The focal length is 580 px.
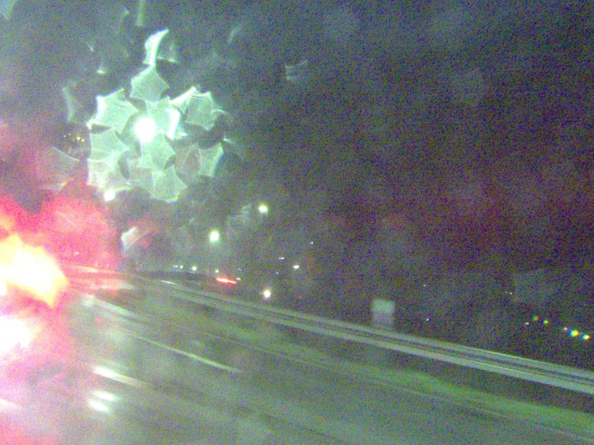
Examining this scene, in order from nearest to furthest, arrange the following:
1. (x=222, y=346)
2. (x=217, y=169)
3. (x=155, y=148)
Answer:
(x=222, y=346), (x=217, y=169), (x=155, y=148)

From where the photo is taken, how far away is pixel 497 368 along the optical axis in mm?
8862

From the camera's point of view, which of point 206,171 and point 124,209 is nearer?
point 124,209

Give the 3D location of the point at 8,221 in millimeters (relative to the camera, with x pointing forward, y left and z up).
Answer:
(5040, 2640, 18)

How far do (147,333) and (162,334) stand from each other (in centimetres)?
33

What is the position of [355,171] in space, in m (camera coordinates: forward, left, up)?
(19.50, -1.89, 1.60)

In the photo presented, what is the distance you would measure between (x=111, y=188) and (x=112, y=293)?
5.21m

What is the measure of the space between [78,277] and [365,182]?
12586 mm

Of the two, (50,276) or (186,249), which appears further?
(186,249)

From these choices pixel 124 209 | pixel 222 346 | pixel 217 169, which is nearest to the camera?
pixel 222 346

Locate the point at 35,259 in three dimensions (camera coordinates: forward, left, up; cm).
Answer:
(512, 242, -33)

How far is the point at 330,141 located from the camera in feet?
62.5

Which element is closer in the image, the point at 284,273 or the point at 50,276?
the point at 50,276

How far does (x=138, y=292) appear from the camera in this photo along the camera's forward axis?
16.9m

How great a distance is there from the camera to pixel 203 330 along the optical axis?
12.0 meters

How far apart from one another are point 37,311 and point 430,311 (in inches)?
544

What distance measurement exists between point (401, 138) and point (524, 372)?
12201 millimetres

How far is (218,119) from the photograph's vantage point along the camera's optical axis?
1113 inches

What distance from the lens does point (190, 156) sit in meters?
36.2

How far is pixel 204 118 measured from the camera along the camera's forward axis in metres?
28.4

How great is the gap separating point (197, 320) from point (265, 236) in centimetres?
1638

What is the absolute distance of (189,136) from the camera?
34.5 m

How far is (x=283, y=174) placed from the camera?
25.6 metres
